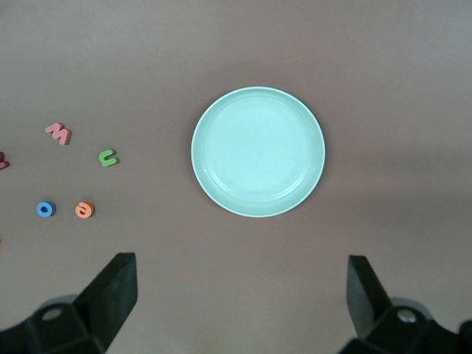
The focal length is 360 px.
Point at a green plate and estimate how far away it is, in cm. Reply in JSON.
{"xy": [258, 152], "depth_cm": 55.6}
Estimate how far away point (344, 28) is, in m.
0.528
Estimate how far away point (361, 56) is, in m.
0.535
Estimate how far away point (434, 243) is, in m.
0.585
